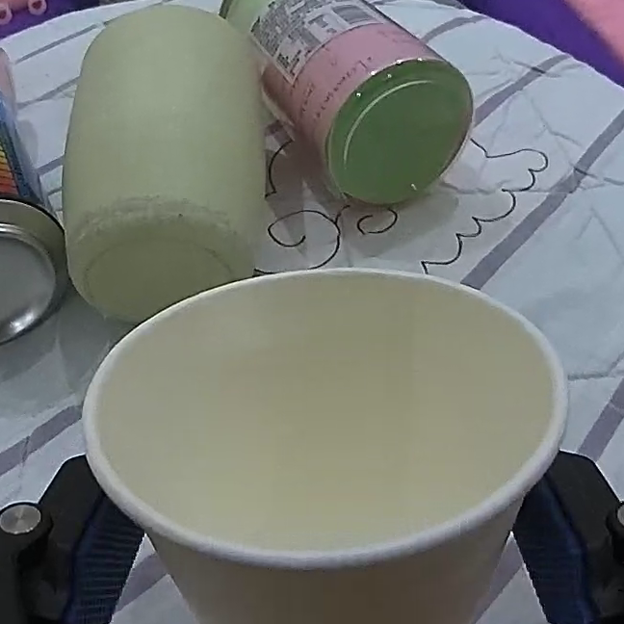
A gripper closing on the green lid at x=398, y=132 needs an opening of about 6.1 cm.
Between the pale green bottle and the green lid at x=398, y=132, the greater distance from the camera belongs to the green lid.
